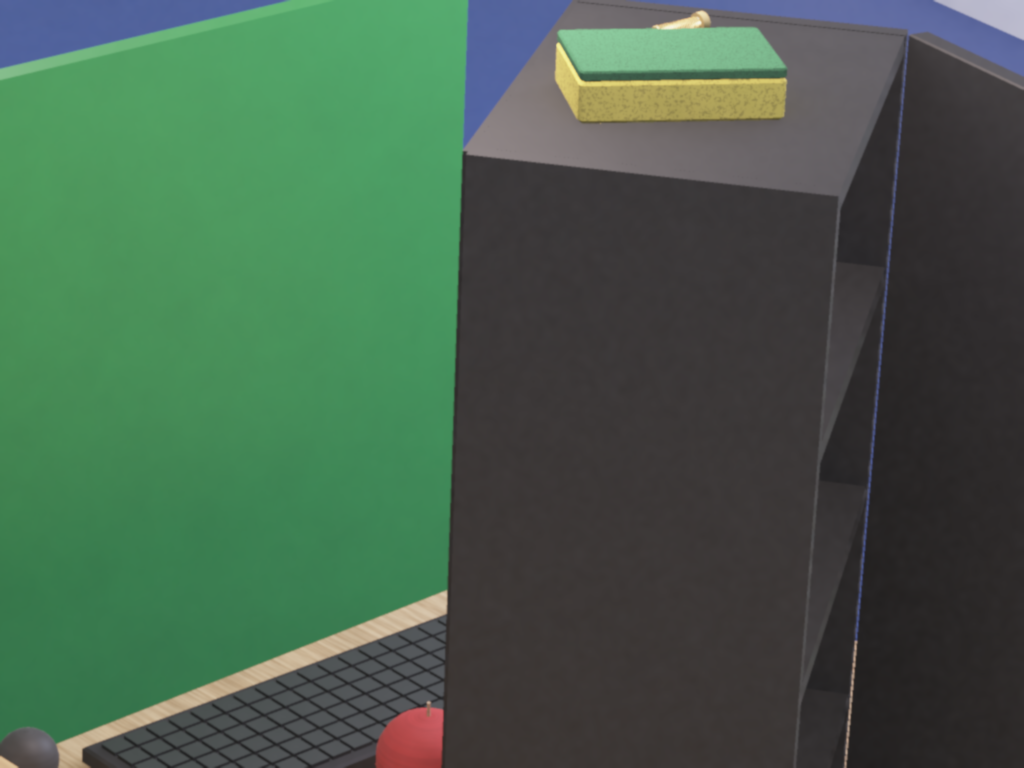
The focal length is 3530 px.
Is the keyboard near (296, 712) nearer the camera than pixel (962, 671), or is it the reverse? Pixel (962, 671).
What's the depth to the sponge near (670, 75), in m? 1.89 metres.
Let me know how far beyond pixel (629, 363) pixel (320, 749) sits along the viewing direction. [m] 0.56 metres.
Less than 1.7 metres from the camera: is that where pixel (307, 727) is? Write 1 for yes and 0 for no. 0
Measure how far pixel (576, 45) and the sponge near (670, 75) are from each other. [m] 0.06 metres.
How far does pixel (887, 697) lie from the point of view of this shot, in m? 2.20 metres.
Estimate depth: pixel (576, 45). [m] 1.92 metres.
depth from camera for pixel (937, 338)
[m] 2.09 metres.
